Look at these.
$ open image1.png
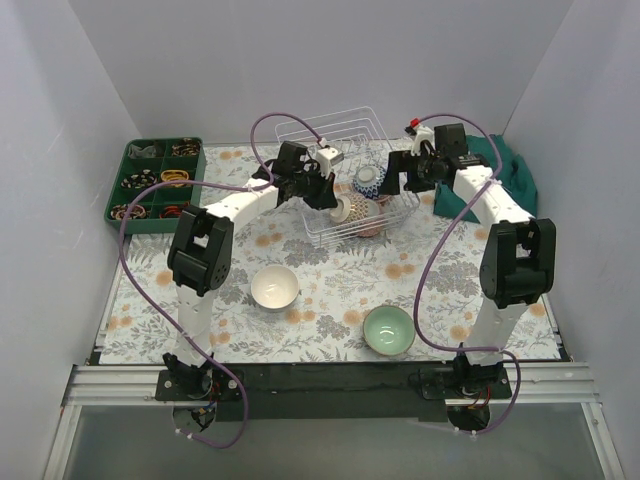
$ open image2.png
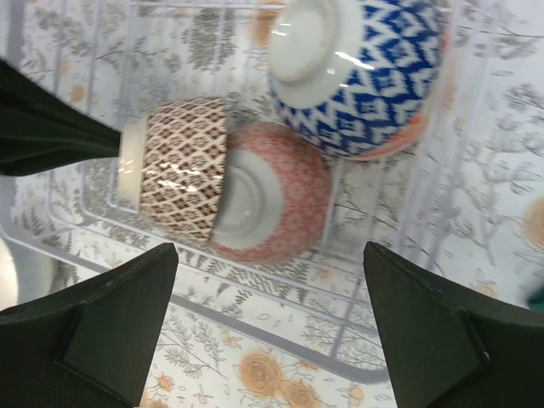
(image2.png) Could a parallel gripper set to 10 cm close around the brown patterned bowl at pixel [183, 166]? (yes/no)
Yes
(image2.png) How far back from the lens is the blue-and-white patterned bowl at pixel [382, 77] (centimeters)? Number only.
17
